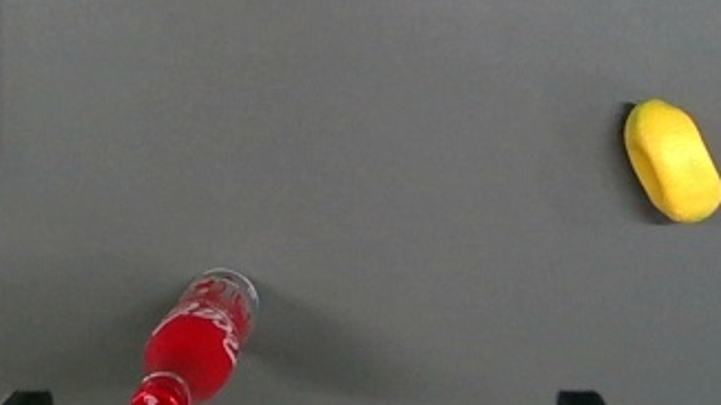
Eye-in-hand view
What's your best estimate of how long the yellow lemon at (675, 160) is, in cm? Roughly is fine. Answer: It measures roughly 8 cm.
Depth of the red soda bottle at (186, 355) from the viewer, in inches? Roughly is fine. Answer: Somewhere near 19 in.
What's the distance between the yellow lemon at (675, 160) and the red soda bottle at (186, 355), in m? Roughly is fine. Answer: Around 0.32 m.
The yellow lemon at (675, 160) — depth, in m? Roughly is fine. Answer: 0.54 m, roughly.
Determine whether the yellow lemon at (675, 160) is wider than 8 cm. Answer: no
